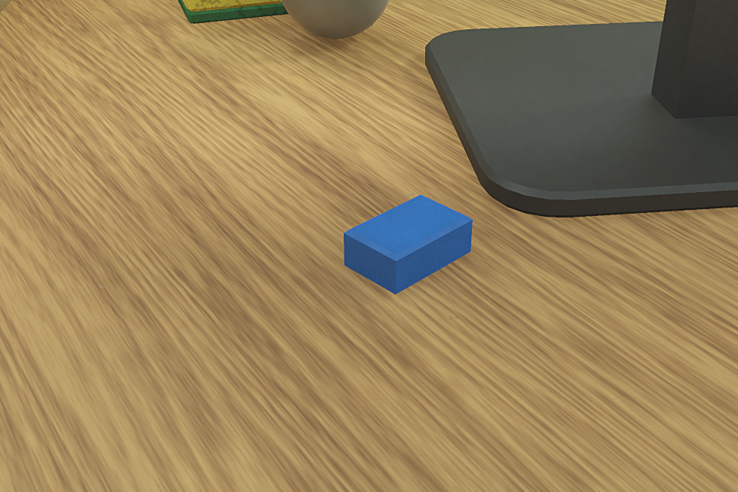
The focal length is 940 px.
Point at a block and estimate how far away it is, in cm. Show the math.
Position in the image: (407, 243)
Edge pixels: (354, 271), (465, 215)
Apparent size = √((465 − 354)² + (271 − 215)²) = 124 px
Actual size ≈ 3.8 cm
Distance from the camera = focal length × actual size / apparent size = 940 × 3.8 / 124 = 28.8 cm
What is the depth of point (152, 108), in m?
0.40
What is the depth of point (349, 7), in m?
0.44
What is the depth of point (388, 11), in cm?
50.7
